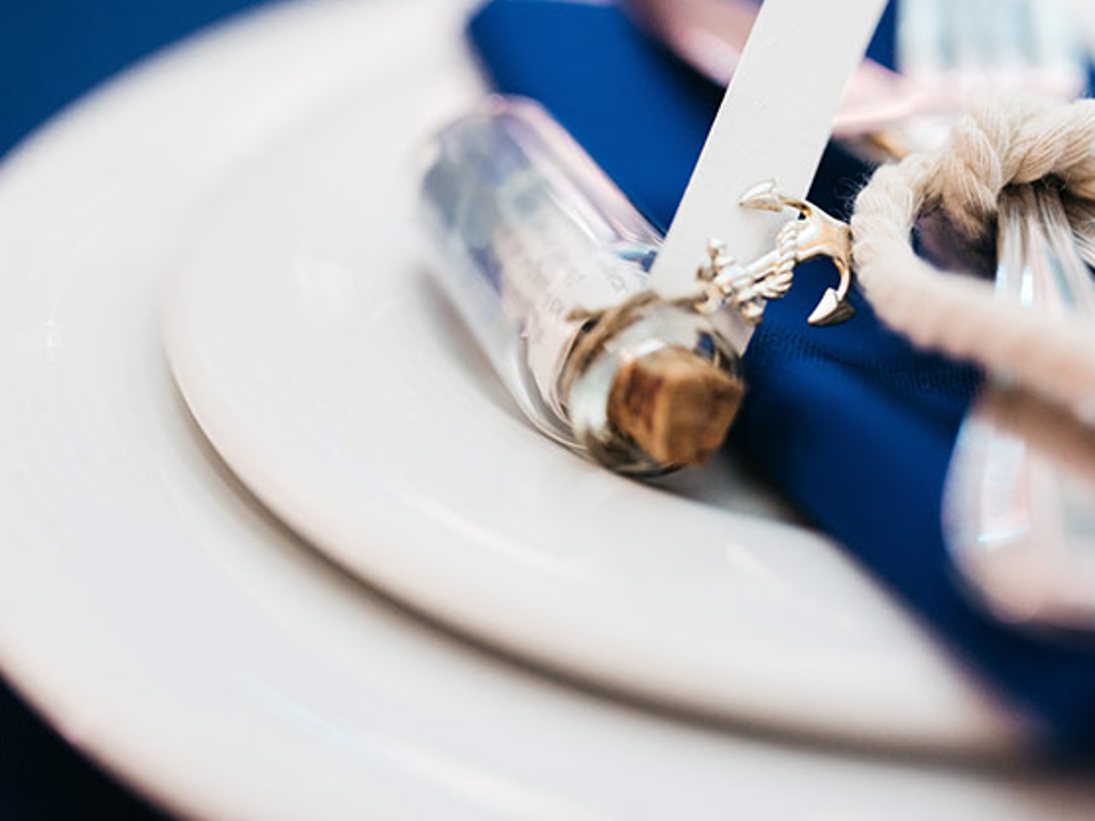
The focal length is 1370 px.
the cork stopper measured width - 16 millimetres
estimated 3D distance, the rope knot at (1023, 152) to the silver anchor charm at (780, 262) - 39 millimetres
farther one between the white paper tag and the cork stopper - the white paper tag
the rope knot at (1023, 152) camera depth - 196 millimetres
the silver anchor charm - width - 21 millimetres
